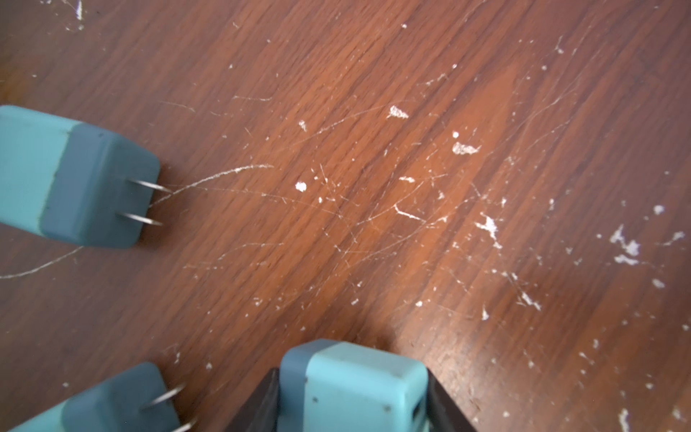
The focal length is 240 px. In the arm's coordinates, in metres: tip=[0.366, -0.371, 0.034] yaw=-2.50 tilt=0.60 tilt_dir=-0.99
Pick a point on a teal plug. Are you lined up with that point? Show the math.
Teal plug: at (358, 385)
Going straight down, the gripper lands at: (345, 361)
Error right in the picture ~ 0.003 m
Error up in the picture ~ 0.009 m, after correcting for the viewing angle (in raw pixels, the point is below the landing spot)
Picture right, in the arm's axes = (cos(yaw), sin(yaw)) = (cos(-2.50), sin(-2.50)) = (-0.801, -0.598)
Picture up, in the arm's axes = (-sin(yaw), cos(yaw)) = (0.598, -0.801)
Move = error right * picture right + error up * picture up = 0.003 * (-0.801, -0.598) + 0.009 * (0.598, -0.801) = (0.003, -0.009) m
Target = tip + move = (0.366, -0.371) + (0.003, -0.009) = (0.369, -0.380) m
Distance to move = sqrt(0.003**2 + (-0.009)**2) = 0.009 m
Lined up (within 0.02 m)? 0.009 < 0.02, so yes
